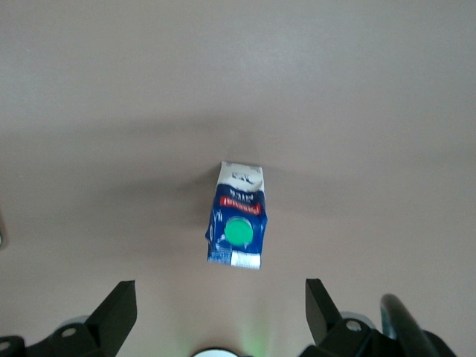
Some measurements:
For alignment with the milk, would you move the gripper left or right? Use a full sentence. The milk is positioned to the gripper's right.
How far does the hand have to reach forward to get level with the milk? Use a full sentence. To be level with the milk, the gripper must still advance 18.7 centimetres.
